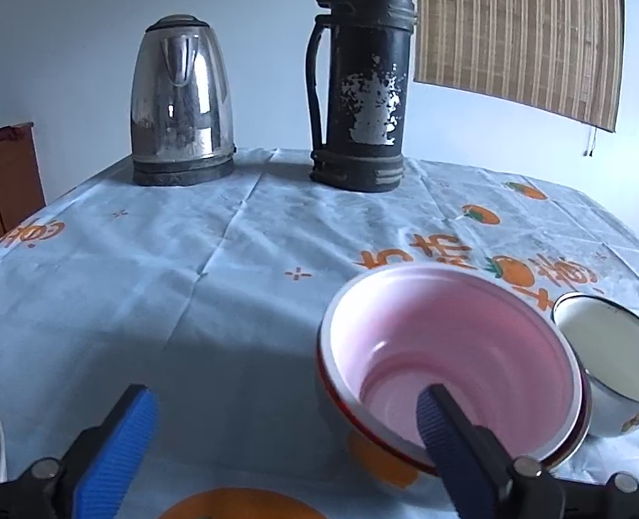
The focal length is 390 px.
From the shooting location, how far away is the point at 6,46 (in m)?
1.487

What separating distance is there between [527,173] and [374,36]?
1670 millimetres

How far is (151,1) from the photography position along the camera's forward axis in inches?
56.56

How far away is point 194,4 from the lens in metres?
1.454

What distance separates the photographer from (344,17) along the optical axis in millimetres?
411

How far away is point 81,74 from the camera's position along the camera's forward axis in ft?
5.305

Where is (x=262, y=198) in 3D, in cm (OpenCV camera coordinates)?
(-6.9, -7.5, 46.2)

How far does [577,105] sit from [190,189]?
198.3 centimetres

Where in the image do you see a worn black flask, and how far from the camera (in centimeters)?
[362,75], 43.9 centimeters

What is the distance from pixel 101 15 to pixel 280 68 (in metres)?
1.023

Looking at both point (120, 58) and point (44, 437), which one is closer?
point (44, 437)

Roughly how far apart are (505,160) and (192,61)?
170.6 centimetres

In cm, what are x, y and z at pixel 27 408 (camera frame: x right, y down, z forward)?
(-16.8, 8.4, 16.2)

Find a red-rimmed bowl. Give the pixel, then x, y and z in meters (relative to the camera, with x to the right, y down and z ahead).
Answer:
[569, 445], at (0.094, 0.065, 0.107)

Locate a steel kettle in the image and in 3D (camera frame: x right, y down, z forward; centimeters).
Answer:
[181,100], at (-18.2, -21.9, 46.5)

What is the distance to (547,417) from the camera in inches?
5.14

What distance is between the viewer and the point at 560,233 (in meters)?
0.455

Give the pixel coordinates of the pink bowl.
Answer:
(446, 354)

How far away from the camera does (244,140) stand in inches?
69.85

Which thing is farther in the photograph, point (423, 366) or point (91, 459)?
point (423, 366)

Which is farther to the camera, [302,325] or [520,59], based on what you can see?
[520,59]
